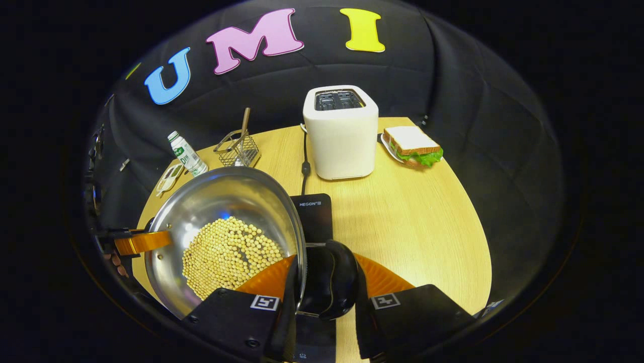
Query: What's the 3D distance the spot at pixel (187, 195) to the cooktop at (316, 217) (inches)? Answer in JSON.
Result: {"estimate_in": 8.4}
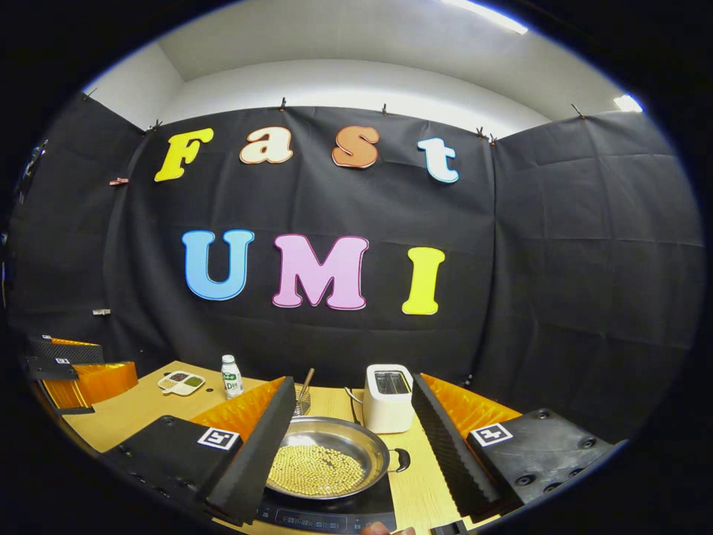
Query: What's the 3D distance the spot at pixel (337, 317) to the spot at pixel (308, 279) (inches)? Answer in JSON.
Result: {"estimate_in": 7.9}
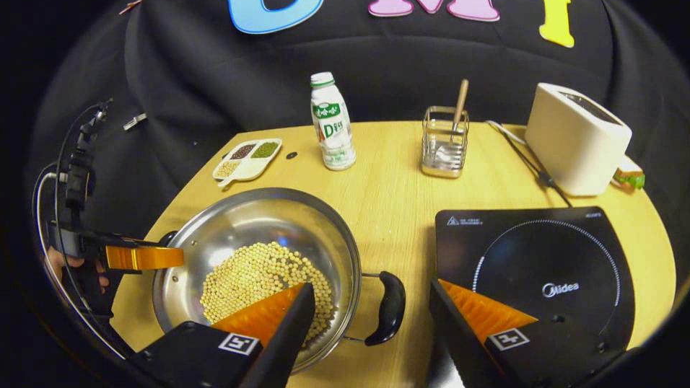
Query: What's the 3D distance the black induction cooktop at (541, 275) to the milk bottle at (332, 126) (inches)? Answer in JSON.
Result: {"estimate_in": 15.3}
